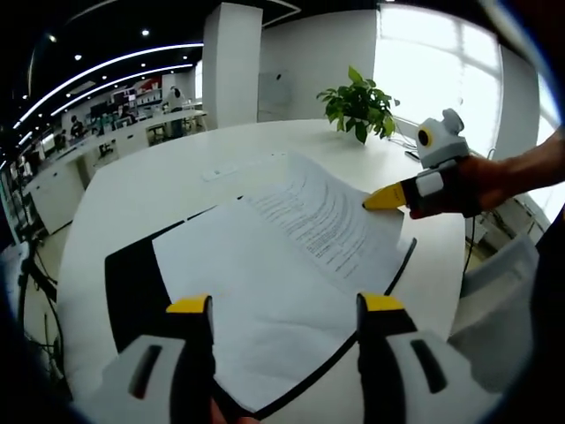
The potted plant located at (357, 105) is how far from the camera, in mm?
The potted plant located at (357, 105) sits 702 millimeters from the camera.

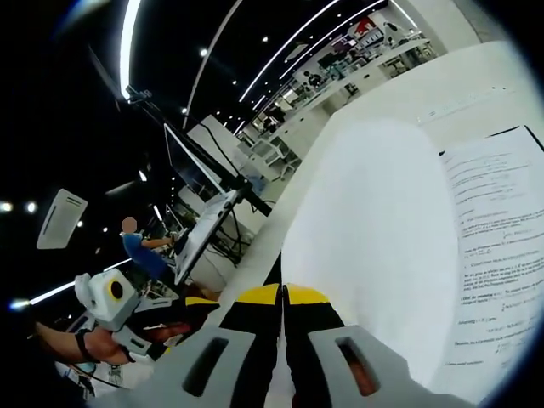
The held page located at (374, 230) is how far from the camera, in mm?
The held page located at (374, 230) sits 199 millimeters from the camera.

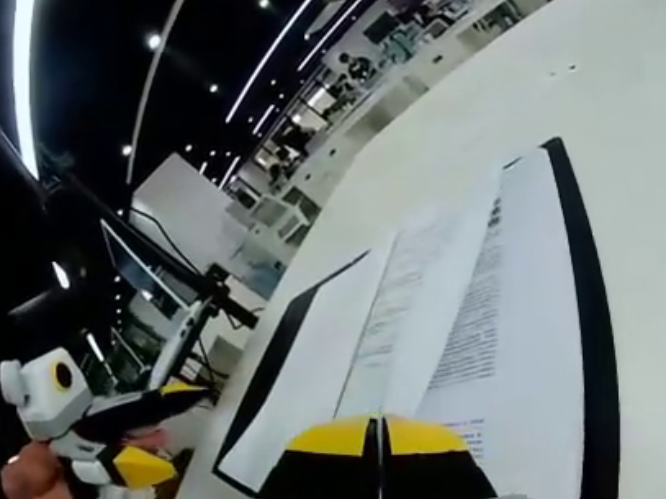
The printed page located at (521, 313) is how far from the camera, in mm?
The printed page located at (521, 313) sits 164 millimeters from the camera.

